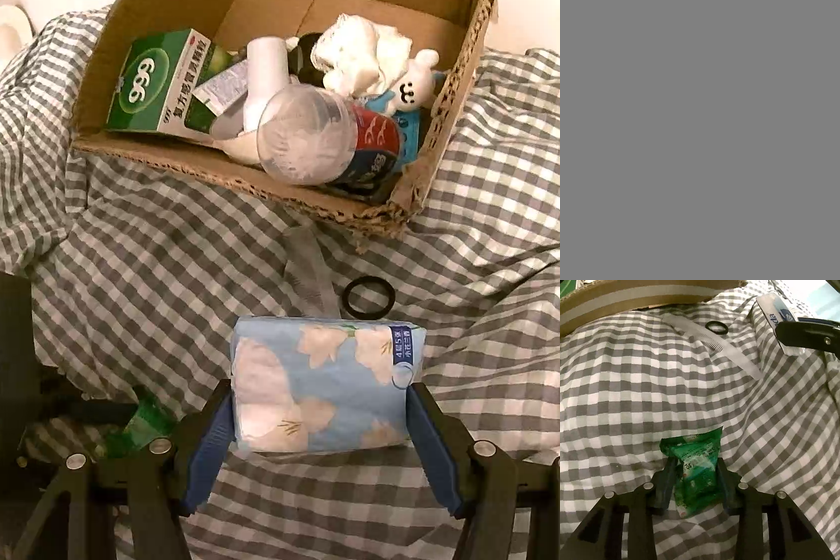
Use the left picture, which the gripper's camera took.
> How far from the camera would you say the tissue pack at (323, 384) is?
About 10.4 centimeters.
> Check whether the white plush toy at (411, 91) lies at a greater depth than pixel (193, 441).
Yes.
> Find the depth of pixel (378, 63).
About 15.6 centimeters.
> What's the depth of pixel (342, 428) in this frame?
About 10.2 centimeters.
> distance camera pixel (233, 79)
About 20.3 centimeters.
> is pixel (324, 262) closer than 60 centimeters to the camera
Yes.
